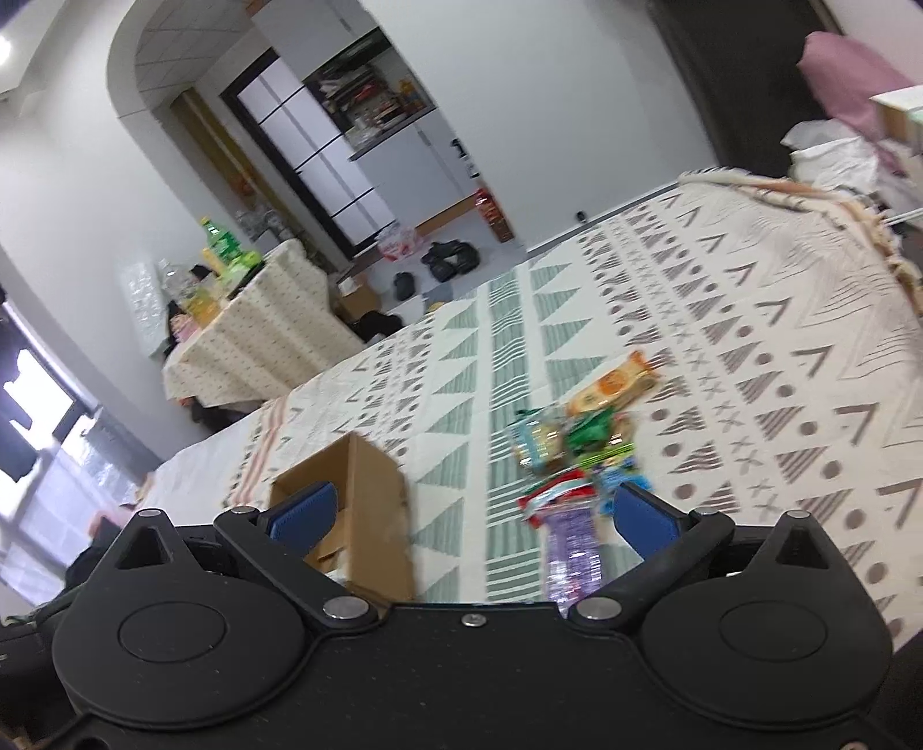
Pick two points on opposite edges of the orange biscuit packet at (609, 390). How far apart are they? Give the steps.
Actual size ~ 3.9 cm
Edges: (600, 378), (623, 408)
Size in the image = sqrt((623 - 600)**2 + (408 - 378)**2) = 38 px
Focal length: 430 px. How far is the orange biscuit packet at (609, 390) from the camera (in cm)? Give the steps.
Depth = focal length * actual size / size in the image = 430 * 3.9 / 38 = 44.1 cm
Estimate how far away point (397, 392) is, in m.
0.70
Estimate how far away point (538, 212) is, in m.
1.65
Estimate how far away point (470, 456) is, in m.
0.49
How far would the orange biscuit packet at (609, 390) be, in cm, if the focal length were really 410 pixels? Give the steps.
Depth = focal length * actual size / size in the image = 410 * 3.9 / 38 = 42.1 cm
